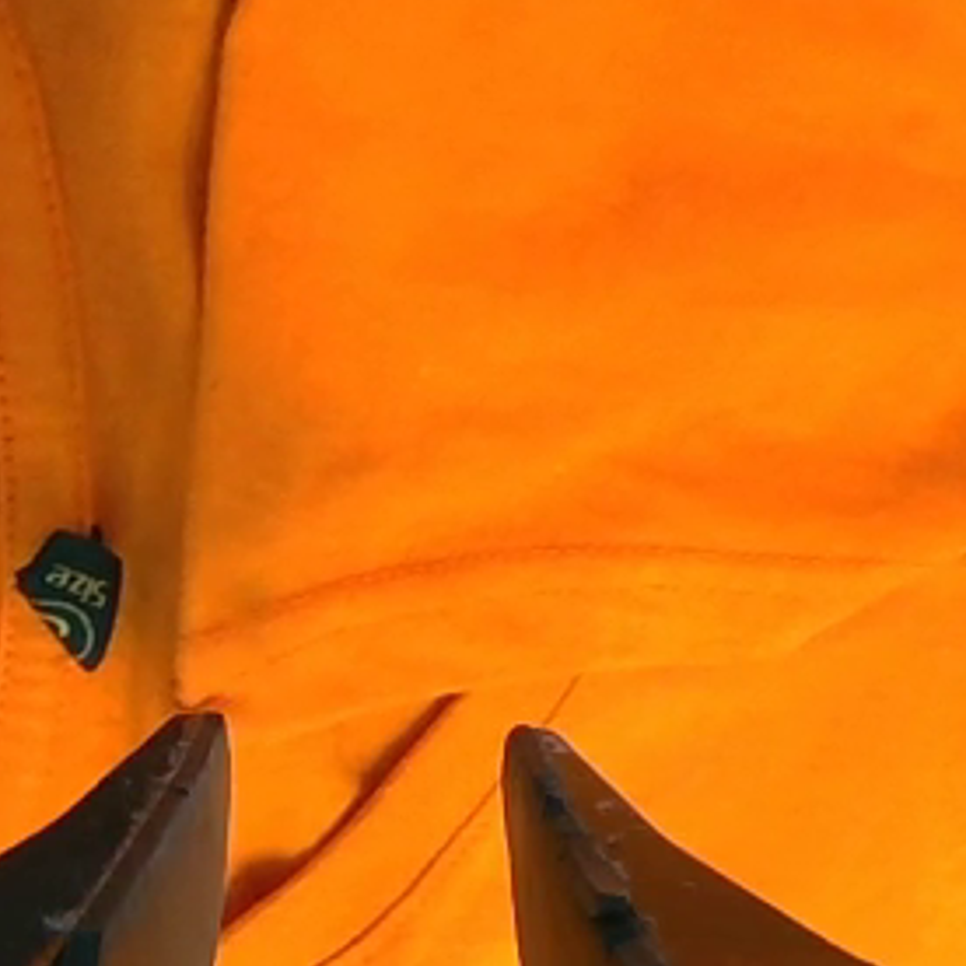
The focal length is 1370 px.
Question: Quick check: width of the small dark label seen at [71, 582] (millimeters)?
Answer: around 13 millimeters

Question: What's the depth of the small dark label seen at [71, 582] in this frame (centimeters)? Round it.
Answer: around 16 centimeters

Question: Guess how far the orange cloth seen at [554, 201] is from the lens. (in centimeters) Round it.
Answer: around 17 centimeters

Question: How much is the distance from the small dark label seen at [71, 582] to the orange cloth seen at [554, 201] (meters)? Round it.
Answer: around 0.07 meters

